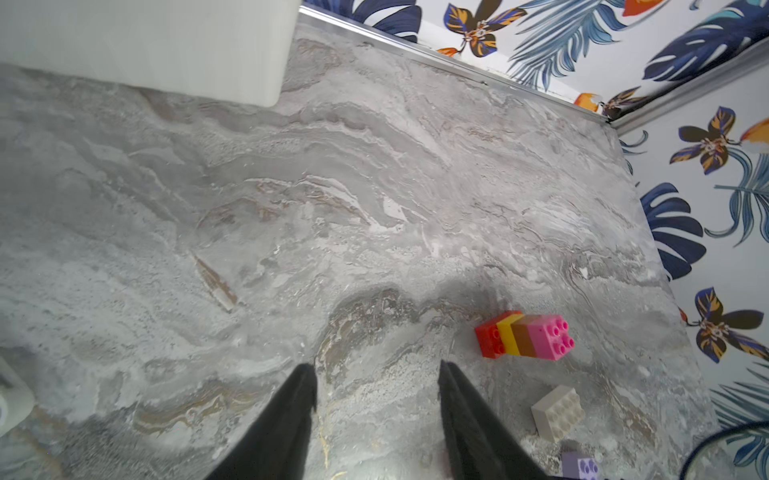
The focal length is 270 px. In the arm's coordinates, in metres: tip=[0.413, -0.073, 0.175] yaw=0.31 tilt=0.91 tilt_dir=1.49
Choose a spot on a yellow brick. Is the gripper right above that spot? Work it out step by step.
Yellow brick: pixel (506, 324)
Spot straight below the gripper: (298, 351)
Offset right in the image ≈ 0.216 m
Offset up in the image ≈ 0.021 m
Image right, in the arm's axes = (cos(yaw), sin(yaw)) = (cos(0.31), sin(0.31)) = (0.952, 0.305)
Image up, in the arm's axes = (-sin(yaw), cos(yaw)) = (-0.305, 0.952)
Move = offset right × image right + offset up × image up = 0.216 × (0.952, 0.305) + 0.021 × (-0.305, 0.952) = (0.199, 0.086) m
Goal = tip + move = (0.413, -0.073) + (0.199, 0.086) = (0.612, 0.013) m
Distance to move = √(0.199² + 0.086²) = 0.217 m
Lined up (within 0.02 m)? 0.217 ≥ 0.02, so no
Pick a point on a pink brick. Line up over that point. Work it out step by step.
Pink brick: pixel (548, 329)
Spot straight below the gripper: (298, 351)
Offset right in the image ≈ 0.217 m
Offset up in the image ≈ 0.016 m
Image right, in the arm's axes = (cos(yaw), sin(yaw)) = (cos(0.31), sin(0.31)) = (0.952, 0.305)
Image up, in the arm's axes = (-sin(yaw), cos(yaw)) = (-0.305, 0.952)
Move = offset right × image right + offset up × image up = 0.217 × (0.952, 0.305) + 0.016 × (-0.305, 0.952) = (0.202, 0.081) m
Goal = tip + move = (0.413, -0.073) + (0.202, 0.081) = (0.615, 0.008) m
Distance to move = √(0.202² + 0.081²) = 0.218 m
Lined up to begin with (within 0.02 m)? 0.218 ≥ 0.02, so no
